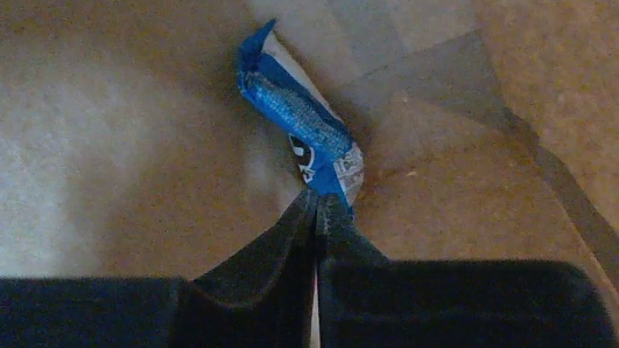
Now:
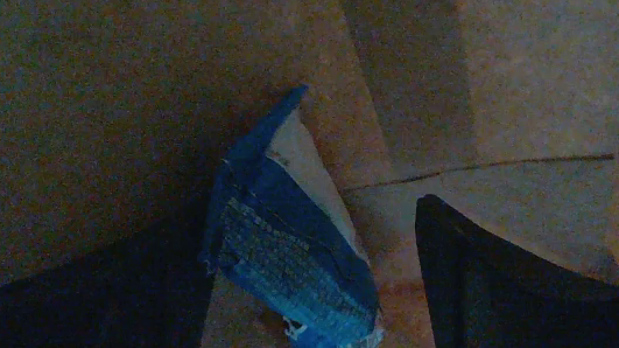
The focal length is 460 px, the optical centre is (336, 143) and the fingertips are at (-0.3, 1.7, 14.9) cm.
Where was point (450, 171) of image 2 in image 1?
[393, 62]
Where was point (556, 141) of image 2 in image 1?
[445, 28]
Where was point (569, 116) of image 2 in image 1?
[445, 9]
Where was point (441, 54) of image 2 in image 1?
out of view
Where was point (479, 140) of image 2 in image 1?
[403, 38]
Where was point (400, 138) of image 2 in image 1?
[358, 45]
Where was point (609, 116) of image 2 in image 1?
[465, 4]
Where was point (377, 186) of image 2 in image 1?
[351, 83]
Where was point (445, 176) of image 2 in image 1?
[391, 67]
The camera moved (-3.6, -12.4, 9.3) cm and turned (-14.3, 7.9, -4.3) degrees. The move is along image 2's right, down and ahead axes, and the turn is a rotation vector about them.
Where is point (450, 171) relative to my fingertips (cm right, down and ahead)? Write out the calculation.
In image 1: (393, 62)
Lens distortion: small
Corrected for the turn = (393, 62) rotated by (14.3, -7.9, 4.3) degrees = (342, -61)
Shift in y = -61 - 171 = -232 px
Pixels from centre = -61 - 143 = -204 px
Depth = (focal length × move down - pixels from centre × move ahead) / shift = (460 × (-12.4) - (-204) × 9.3) / (-232) = (-5704 - (-1897.2)) / (-232) = -3806.8 / (-232) = 16.4 cm
Right of the camera = (x - centre x) × depth / focal length = (450 - 336) × 16.4 / 460 = 4.1 cm
Down from the camera = (y - centre y) × depth / focal length = (171 - 143) × 16.4 / 460 = 1.0 cm
Offset = (right, down, depth) - fingertips = (4.1, 1.0, 16.4) - (-0.3, 1.7, 14.9) = (4.4, -0.7, 1.5) cm
Between the fingers? maybe
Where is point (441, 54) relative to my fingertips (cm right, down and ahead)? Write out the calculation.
In image 1: out of view, so can't triangulate
Depth ≈ 14.0 cm
Right of the camera = (x - centre x) × depth / focal length = (441 - 336) × 14.0 / 460 = 3.2 cm
Down from the camera = (y - centre y) × depth / focal length = (54 - 143) × 14.0 / 460 = -2.7 cm
Offset = (right, down, depth) - fingertips = (3.2, -2.7, 14.0) - (-0.3, 1.7, 14.9) = (3.5, -4.4, -0.9) cm
Between the fingers? no
